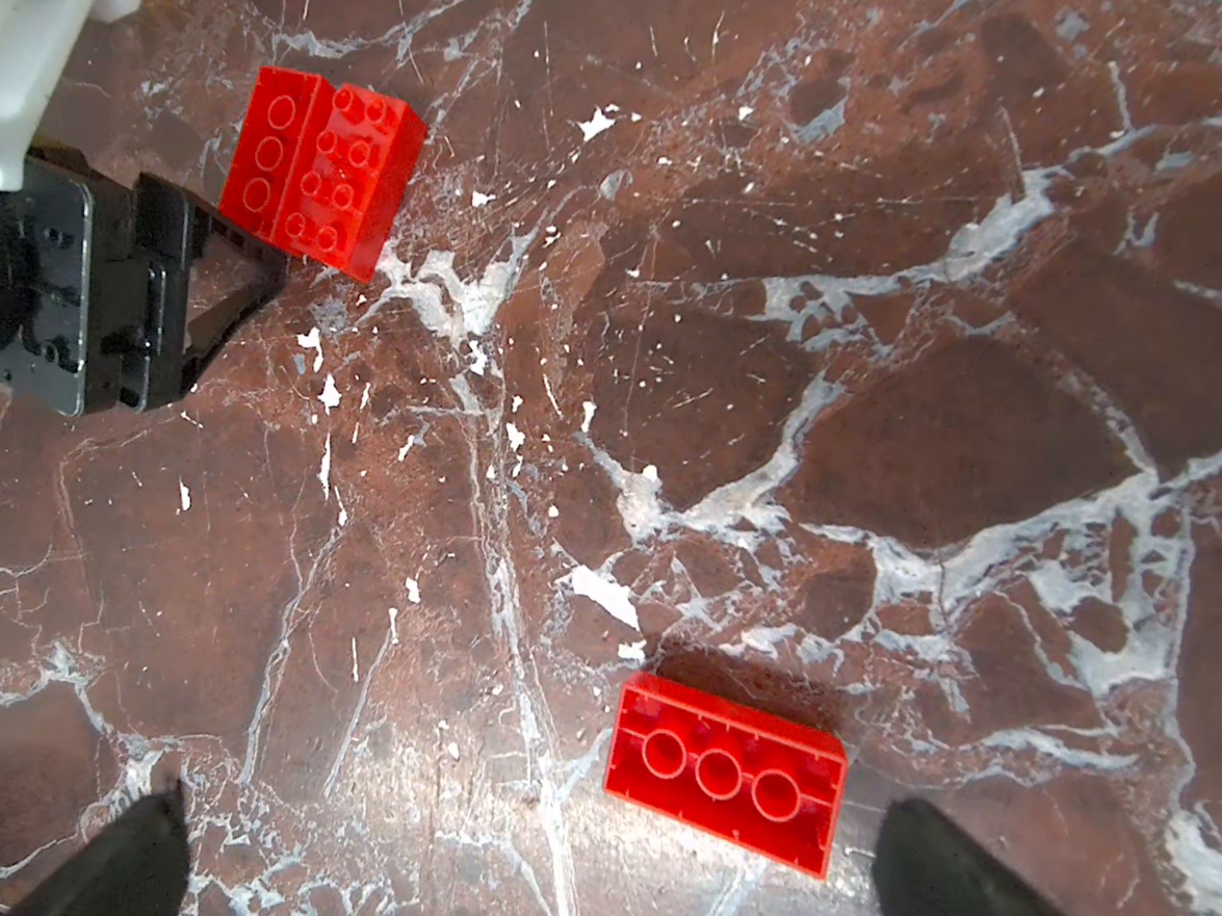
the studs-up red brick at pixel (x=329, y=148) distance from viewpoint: 27.1 centimeters
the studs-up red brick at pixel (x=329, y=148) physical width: 7.0 centimeters
